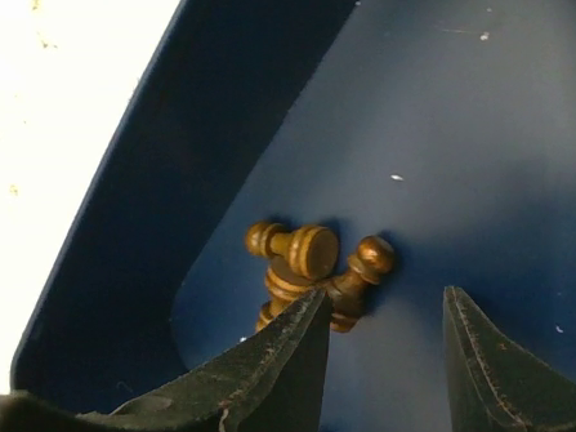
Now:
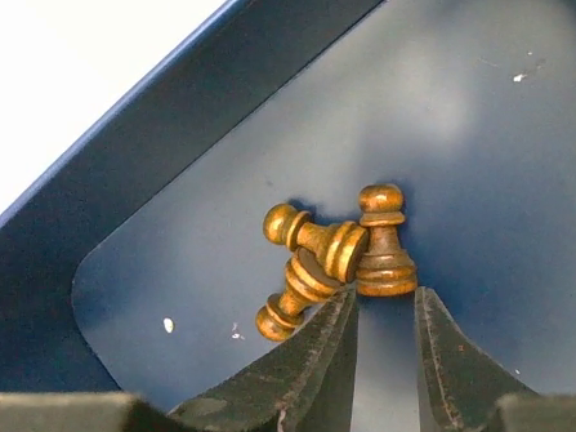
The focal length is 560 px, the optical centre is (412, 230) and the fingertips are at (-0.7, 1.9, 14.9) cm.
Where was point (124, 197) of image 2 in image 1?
[183, 233]
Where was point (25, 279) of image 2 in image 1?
[125, 315]
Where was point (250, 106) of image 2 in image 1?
[270, 127]
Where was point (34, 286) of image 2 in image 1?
[133, 323]
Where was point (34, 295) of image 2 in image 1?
[136, 331]
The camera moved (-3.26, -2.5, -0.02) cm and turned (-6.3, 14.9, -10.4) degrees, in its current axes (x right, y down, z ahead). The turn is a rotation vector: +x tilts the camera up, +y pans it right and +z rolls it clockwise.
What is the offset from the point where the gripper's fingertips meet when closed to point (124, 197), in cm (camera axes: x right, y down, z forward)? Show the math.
In image 1: (183, 233)
Lens distortion: small
Corrected for the turn = (183, 233) rotated by (6.3, -14.9, 10.4) degrees = (-5, 103)
Parallax in x = -5 − 124 = -129 px
Pixels from centre = -5 − 412 = -417 px
Depth = (focal length × move right − pixels from centre × move ahead) ÷ parallax = (560 × (-3.26) − (-417) × (-0.02)) ÷ (-129) = (-1825.6 − 8.34) ÷ (-129) = -1833.94 ÷ (-129) = 14.2 cm
Right of the camera = (x − centre x) × depth ÷ focal length = (124 − 412) × 14.2 ÷ 560 = -7.3 cm
Down from the camera = (y − centre y) × depth ÷ focal length = (197 − 230) × 14.2 ÷ 560 = -0.8 cm
From the fingertips = (right, down, depth) − fingertips = (-7.3, -0.8, 14.2) − (-0.7, 1.9, 14.9) = (-6.6, -2.7, -0.7) cm
Between the fingers? no
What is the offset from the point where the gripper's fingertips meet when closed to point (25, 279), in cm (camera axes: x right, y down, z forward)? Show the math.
In image 1: (125, 315)
Lens distortion: small
Corrected for the turn = (125, 315) rotated by (6.3, -14.9, 10.4) degrees = (-97, 185)
Parallax in x = -97 − 25 = -122 px
Pixels from centre = -97 − 412 = -509 px
Depth = (focal length × move right − pixels from centre × move ahead) ÷ parallax = (560 × (-3.26) − (-509) × (-0.02)) ÷ (-122) = (-1825.6 − 10.18) ÷ (-122) = -1835.78 ÷ (-122) = 15.0 cm
Right of the camera ≈ -10.5 cm
Down from the camera ≈ 1.3 cm
From the fingertips = (right, down, depth) − fingertips = (-10.5, 1.3, 15.0) − (-0.7, 1.9, 14.9) = (-9.8, -0.6, 0.1) cm
Between the fingers? no
